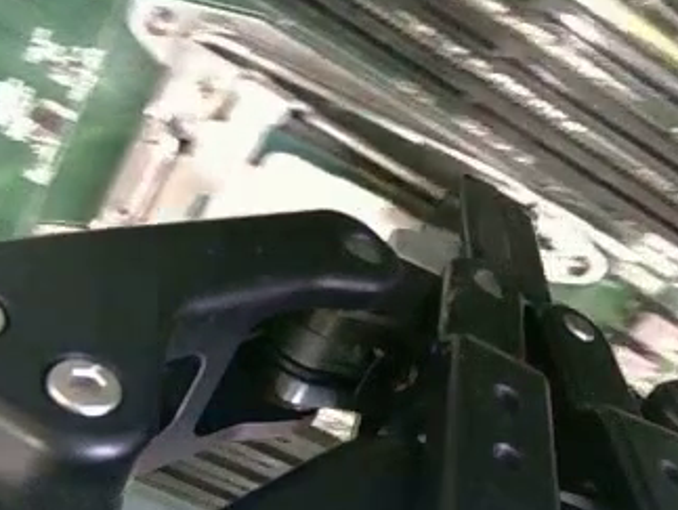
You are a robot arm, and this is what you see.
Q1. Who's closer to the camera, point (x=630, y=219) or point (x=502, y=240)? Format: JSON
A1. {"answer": "point (x=502, y=240)"}

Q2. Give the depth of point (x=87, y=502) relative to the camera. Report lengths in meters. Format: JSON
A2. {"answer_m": 0.071}

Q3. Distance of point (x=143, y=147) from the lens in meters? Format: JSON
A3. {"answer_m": 0.164}

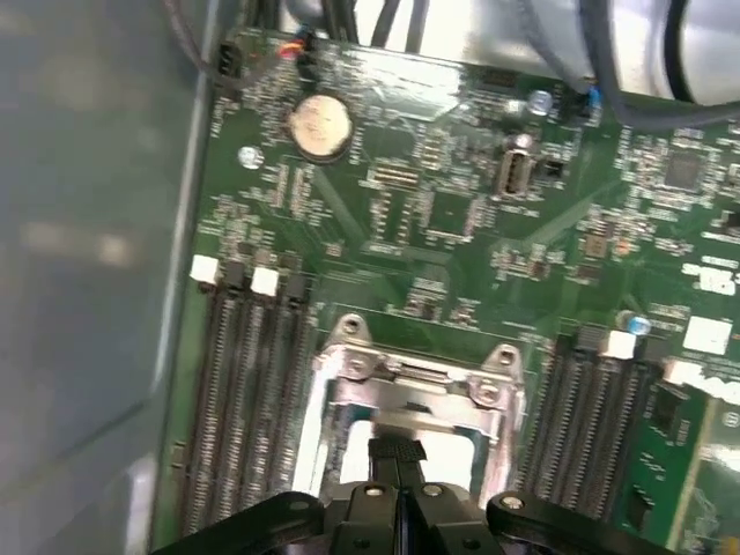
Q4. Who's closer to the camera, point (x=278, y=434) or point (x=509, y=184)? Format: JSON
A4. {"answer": "point (x=509, y=184)"}

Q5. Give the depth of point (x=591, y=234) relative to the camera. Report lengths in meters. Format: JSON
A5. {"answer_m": 0.159}

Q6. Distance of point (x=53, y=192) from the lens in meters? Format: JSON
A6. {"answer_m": 0.101}

